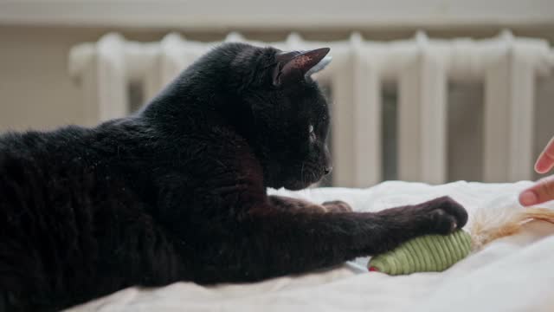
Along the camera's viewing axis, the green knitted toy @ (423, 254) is 89.9cm out.
